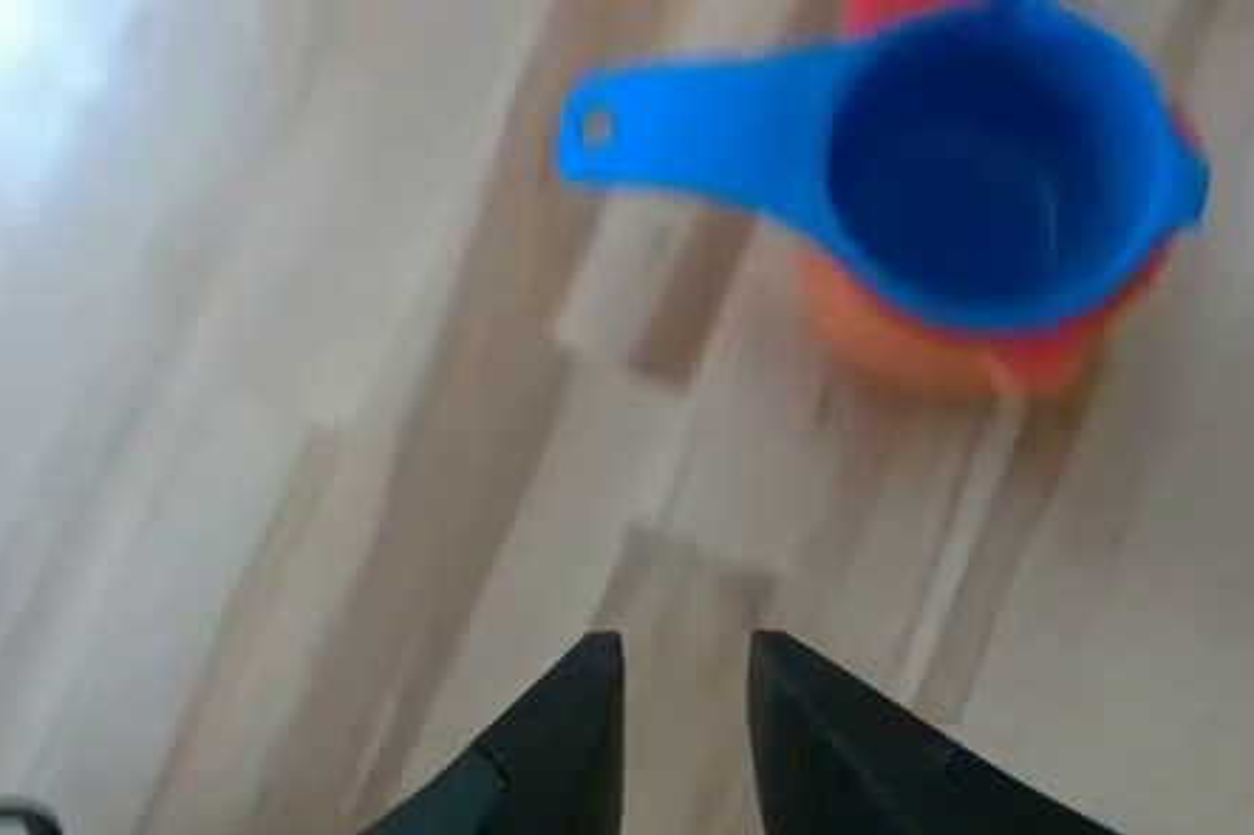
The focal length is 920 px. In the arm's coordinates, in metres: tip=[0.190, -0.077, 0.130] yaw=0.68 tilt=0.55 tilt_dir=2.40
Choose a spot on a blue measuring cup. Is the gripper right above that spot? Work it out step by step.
Blue measuring cup: pixel (989, 171)
Going straight down, the gripper lands at: (703, 690)
Gap right in the picture ≈ 0.078 m
Gap up in the picture ≈ 0.133 m
Picture right, in the arm's axes = (cos(yaw), sin(yaw)) = (cos(0.68), sin(0.68)) = (0.778, 0.629)
Picture up, in the arm's axes = (-sin(yaw), cos(yaw)) = (-0.629, 0.778)
Move = gap right * picture right + gap up * picture up = 0.078 * (0.778, 0.629) + 0.133 * (-0.629, 0.778) = (-0.023, 0.153) m
New position = tip + move = (0.190, -0.077) + (-0.023, 0.153) = (0.167, 0.076) m
Length of the move = sqrt((-0.023)^2 + 0.153^2) = 0.155 m
Lined up (within 0.02 m)? 0.155 >= 0.02, so no
